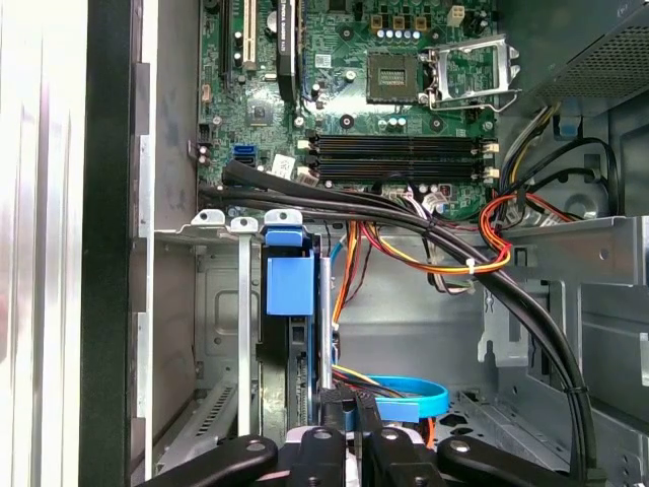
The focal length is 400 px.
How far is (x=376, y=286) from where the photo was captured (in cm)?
34.5

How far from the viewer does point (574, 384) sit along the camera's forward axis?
0.689ft

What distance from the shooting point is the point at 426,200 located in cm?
31.8

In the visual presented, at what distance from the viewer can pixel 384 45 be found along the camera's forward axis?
0.334 metres

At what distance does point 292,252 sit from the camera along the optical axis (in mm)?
188

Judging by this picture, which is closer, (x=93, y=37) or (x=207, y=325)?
(x=93, y=37)

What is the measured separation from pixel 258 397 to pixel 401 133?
23.9cm

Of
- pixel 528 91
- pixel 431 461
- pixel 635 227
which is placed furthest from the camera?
pixel 528 91

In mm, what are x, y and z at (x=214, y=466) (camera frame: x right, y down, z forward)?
(-27, 53, 97)

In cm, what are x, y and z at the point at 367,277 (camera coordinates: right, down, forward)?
(3.7, 2.5, 34.5)

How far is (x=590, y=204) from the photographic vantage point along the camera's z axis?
13.62 inches

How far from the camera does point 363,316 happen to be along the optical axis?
1.125 ft

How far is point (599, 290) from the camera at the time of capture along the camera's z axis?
0.910 feet

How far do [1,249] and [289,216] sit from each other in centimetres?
29.4

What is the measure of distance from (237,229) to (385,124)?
19.7cm

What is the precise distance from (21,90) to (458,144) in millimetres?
369

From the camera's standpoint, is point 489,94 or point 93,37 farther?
point 489,94

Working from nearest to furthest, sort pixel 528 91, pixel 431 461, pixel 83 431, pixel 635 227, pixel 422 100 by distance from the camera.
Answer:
1. pixel 431 461
2. pixel 83 431
3. pixel 635 227
4. pixel 528 91
5. pixel 422 100

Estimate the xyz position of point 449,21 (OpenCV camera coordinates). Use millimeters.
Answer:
(105, -189, 332)

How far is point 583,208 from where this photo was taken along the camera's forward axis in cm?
34.6

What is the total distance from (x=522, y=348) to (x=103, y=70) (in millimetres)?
303

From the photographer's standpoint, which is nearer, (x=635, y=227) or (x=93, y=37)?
(x=93, y=37)

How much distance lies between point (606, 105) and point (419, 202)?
178mm
